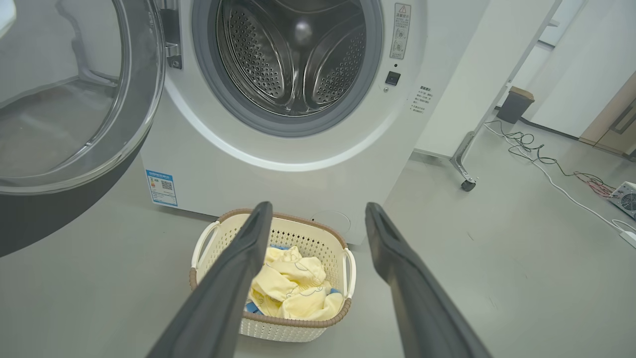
[INFO] depth to point [106, 164] (centimeters): 26
[INFO] point [460, 100] vs point [527, 74] closest: point [460, 100]
[INFO] point [337, 71] distance from viewpoint (centimeters): 74
[INFO] depth of point [232, 88] (centimeters): 47
[INFO] point [253, 321] distance from viewpoint (centimeters): 38
[INFO] camera-to-point [281, 188] distance (centimeters): 57
